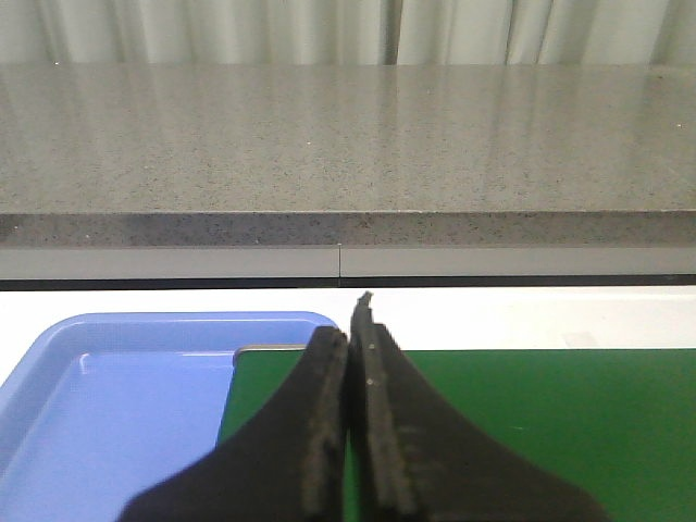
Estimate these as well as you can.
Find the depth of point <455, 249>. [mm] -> roughly 566 millimeters
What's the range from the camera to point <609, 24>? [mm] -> roughly 1097 millimeters
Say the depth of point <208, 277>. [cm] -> roughly 57.9 centimeters
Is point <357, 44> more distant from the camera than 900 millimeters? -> yep
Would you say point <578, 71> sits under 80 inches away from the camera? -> yep
